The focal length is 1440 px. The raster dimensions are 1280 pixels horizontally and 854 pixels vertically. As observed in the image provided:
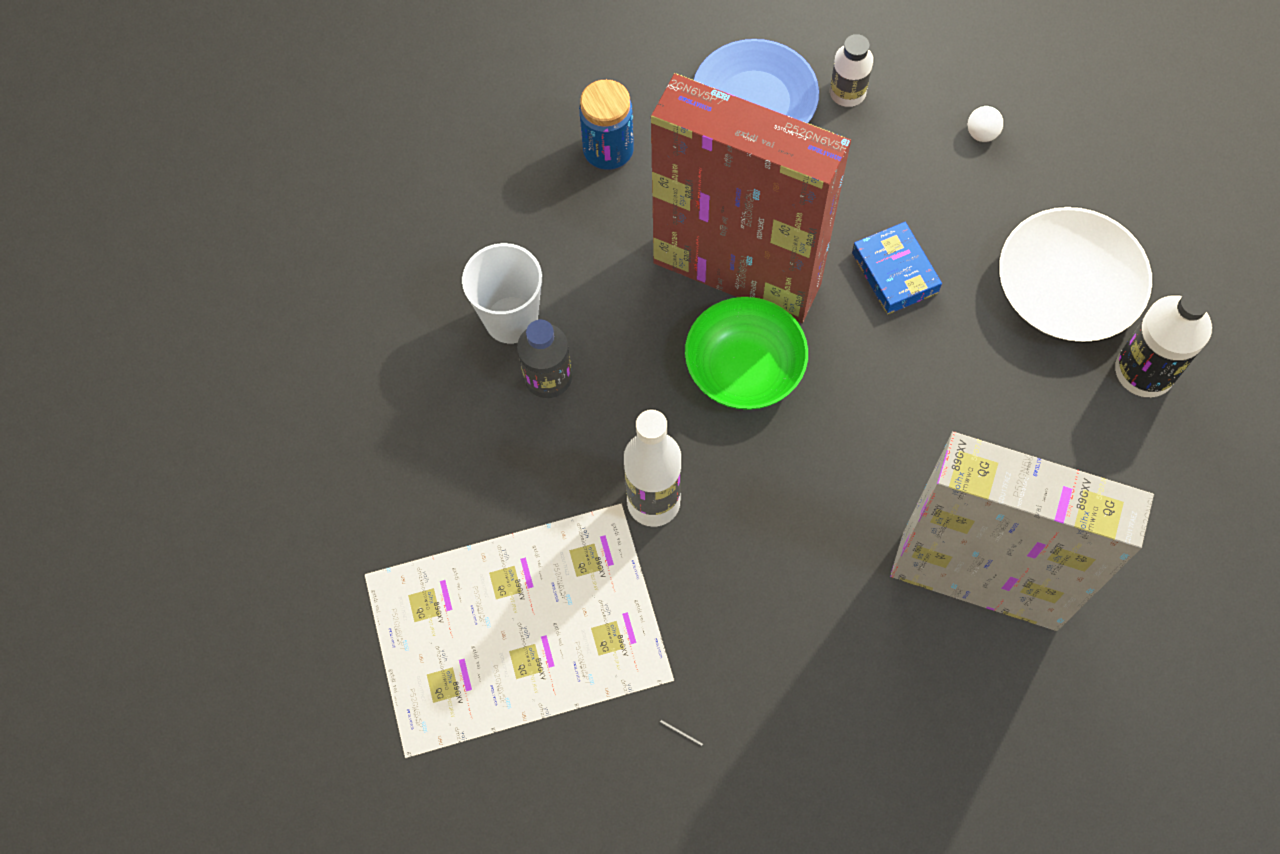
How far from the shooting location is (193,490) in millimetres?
1651

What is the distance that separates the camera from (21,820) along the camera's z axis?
1516 millimetres

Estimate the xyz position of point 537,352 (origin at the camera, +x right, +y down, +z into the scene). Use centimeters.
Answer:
(-11.3, -8.2, 159.8)

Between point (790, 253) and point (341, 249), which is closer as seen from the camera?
point (790, 253)

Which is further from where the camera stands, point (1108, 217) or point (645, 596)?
point (1108, 217)

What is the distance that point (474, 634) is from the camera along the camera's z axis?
158.2 centimetres

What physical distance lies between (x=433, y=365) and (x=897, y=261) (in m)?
0.564

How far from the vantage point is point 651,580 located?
1601mm

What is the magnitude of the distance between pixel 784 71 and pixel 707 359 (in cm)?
41.6

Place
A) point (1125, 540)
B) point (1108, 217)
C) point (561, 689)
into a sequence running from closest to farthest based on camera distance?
point (1125, 540) → point (561, 689) → point (1108, 217)

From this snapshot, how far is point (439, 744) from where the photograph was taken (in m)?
1.537

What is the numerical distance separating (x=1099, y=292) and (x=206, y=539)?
42.48 inches

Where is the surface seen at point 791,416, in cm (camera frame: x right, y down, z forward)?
(17.5, -1.2, 167.2)

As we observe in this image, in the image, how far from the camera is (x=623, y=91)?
1715mm

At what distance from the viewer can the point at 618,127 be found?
1.719 m

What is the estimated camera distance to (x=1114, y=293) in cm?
171.6

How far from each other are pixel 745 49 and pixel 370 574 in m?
0.814
